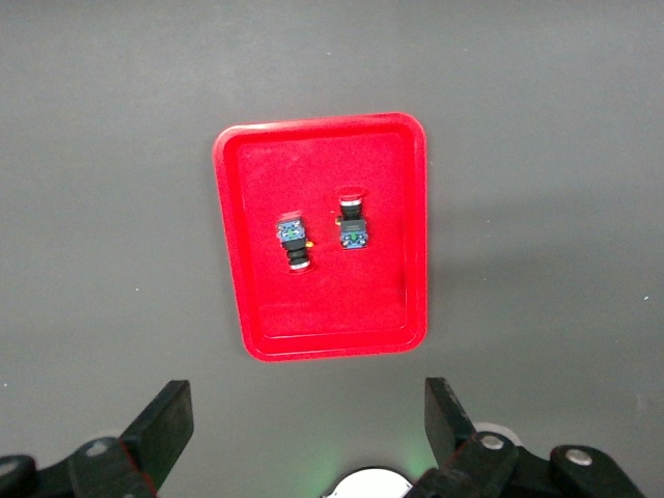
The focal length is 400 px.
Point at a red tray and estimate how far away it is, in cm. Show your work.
Pixel: (358, 301)
Endpoints: (317, 119), (334, 356)
Size in the image = √((334 − 317)² + (356 − 119)²) = 238 px
True size ≈ 33.6 cm
Distance from the camera = focal length × true size / size in the image = 400 × 33.6 / 238 = 56.5 cm
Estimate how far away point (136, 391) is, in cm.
63.2
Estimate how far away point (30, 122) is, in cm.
50.8
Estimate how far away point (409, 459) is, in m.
0.681
